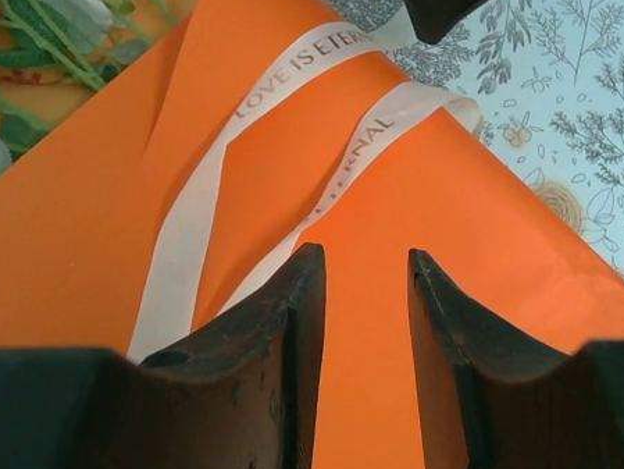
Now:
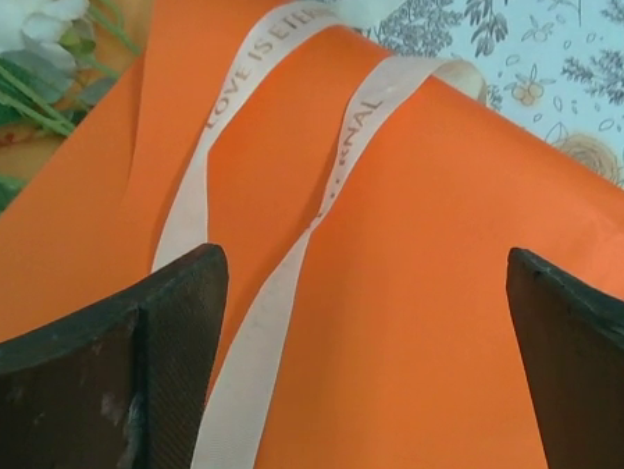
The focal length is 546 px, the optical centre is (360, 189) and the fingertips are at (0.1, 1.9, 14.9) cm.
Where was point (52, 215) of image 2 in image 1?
[73, 162]
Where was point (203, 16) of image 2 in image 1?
[247, 9]
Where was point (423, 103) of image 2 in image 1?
[429, 131]
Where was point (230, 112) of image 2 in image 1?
[262, 108]
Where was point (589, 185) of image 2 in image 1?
[553, 228]
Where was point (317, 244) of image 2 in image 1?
[310, 236]
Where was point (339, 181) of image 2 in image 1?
[342, 185]
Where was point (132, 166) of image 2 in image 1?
[156, 133]
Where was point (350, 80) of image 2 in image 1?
[369, 96]
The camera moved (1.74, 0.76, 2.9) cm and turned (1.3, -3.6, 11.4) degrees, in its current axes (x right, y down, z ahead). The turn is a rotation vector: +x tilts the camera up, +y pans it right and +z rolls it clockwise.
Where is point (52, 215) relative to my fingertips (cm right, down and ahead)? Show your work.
In image 1: (73, 162)
Lens distortion: small
Corrected for the turn = (73, 162) rotated by (-1.3, 3.6, -11.4) degrees = (117, 227)
Disparity in x = 117 - 52 = 65 px
Pixels from centre = 117 - 360 = -243 px
Depth = (focal length * move right - pixels from centre * move ahead) / disparity = (546 * 1.74 - (-243) * 2.9) / 65 = (950.04 - (-704.7)) / 65 = 1654.74 / 65 = 25.5 cm
Right of the camera = (x - centre x) * depth / focal length = (52 - 360) * 25.5 / 546 = -14.4 cm
Down from the camera = (y - centre y) * depth / focal length = (215 - 189) * 25.5 / 546 = 1.2 cm
From the fingertips = (right, down, depth) - fingertips = (-14.4, 1.2, 25.5) - (0.1, 1.9, 14.9) = (-14.5, -0.7, 10.6) cm
Between the fingers? no
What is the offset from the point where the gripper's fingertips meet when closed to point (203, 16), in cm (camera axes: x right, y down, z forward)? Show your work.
In image 1: (247, 9)
Lens distortion: small
Corrected for the turn = (247, 9) rotated by (-1.3, 3.6, -11.4) degrees = (251, 47)
Disparity in x = 251 - 203 = 48 px
Pixels from centre = 251 - 360 = -109 px
Depth = (focal length * move right - pixels from centre * move ahead) / disparity = (546 * 1.74 - (-109) * 2.9) / 48 = (950.04 - (-316.1)) / 48 = 1266.14 / 48 = 26.4 cm
Right of the camera = (x - centre x) * depth / focal length = (203 - 360) * 26.4 / 546 = -7.6 cm
Down from the camera = (y - centre y) * depth / focal length = (16 - 189) * 26.4 / 546 = -8.4 cm
From the fingertips = (right, down, depth) - fingertips = (-7.6, -8.4, 26.4) - (0.1, 1.9, 14.9) = (-7.7, -10.3, 11.5) cm
Between the fingers? no
